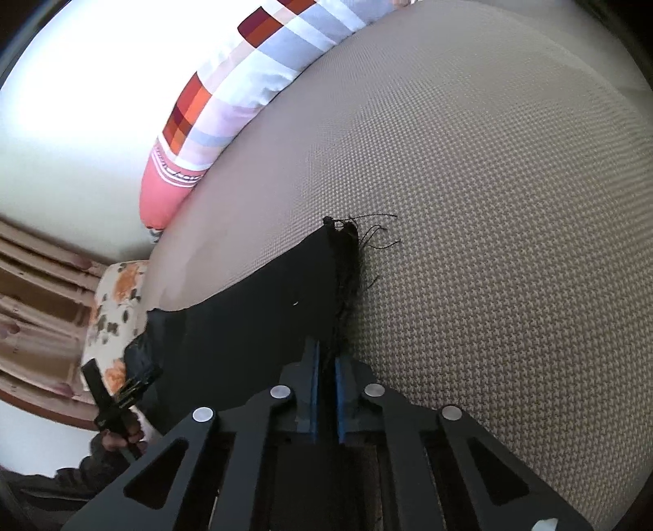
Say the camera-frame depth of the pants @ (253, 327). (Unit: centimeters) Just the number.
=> 18
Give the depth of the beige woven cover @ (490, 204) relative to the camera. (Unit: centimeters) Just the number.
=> 9
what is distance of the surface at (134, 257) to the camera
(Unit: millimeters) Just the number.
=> 1024
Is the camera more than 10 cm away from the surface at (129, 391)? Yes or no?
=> yes
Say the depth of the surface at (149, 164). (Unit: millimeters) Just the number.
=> 472
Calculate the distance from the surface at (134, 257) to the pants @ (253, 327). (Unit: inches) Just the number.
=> 50
